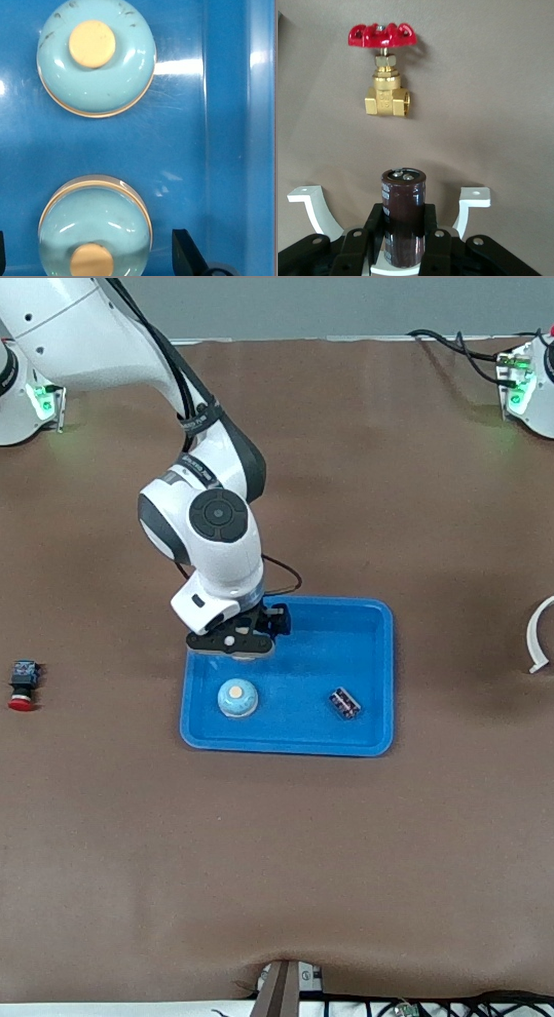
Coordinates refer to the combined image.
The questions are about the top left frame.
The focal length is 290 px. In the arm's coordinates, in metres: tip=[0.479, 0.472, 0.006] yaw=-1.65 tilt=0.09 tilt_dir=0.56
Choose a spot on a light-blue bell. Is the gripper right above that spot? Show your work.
Light-blue bell: pixel (94, 238)
Going straight down, the gripper lands at: (88, 235)
Error right in the image ≈ 0.006 m
Error up in the image ≈ 0.012 m
Image right, in the arm's axes = (cos(yaw), sin(yaw)) = (cos(-1.65), sin(-1.65)) = (-0.079, -0.997)
Image up, in the arm's axes = (-sin(yaw), cos(yaw)) = (0.997, -0.079)
Move = error right × image right + error up × image up = 0.006 × (-0.079, -0.997) + 0.012 × (0.997, -0.079) = (0.011, -0.007) m
New position = tip + move = (0.479, 0.472) + (0.011, -0.007) = (0.490, 0.465) m
Length of the move = √(0.011² + (-0.007)²) = 0.013 m
Lined up (within 0.02 m)? 0.013 < 0.02, so yes
